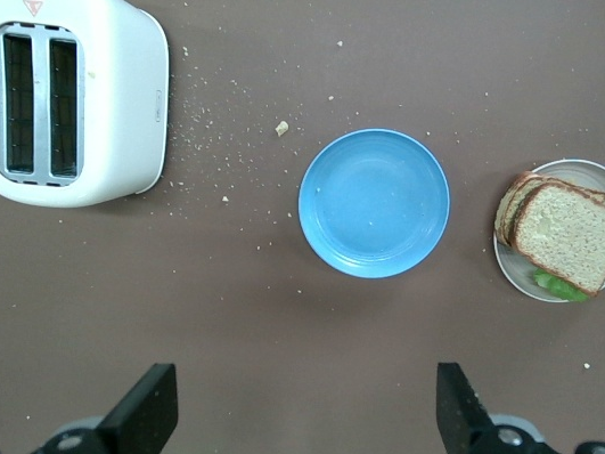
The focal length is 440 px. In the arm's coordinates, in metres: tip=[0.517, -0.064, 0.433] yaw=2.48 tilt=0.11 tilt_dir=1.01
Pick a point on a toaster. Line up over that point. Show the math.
Toaster: at (71, 61)
Where the gripper would land: (324, 189)
Gap right in the image ≈ -0.238 m
Gap up in the image ≈ 0.154 m
Image right, in the arm's axes = (cos(yaw), sin(yaw)) = (cos(2.48), sin(2.48)) = (-0.789, 0.614)
Image up, in the arm's axes = (-sin(yaw), cos(yaw)) = (-0.614, -0.789)
Move = gap right × image right + gap up × image up = -0.238 × (-0.789, 0.614) + 0.154 × (-0.614, -0.789) = (0.093, -0.268) m
Goal = tip + move = (0.517, -0.064) + (0.093, -0.268) = (0.610, -0.332) m
Length of the move = √(0.093² + (-0.268)²) = 0.284 m
Already lined up (within 0.02 m)? 0.284 ≥ 0.02, so no
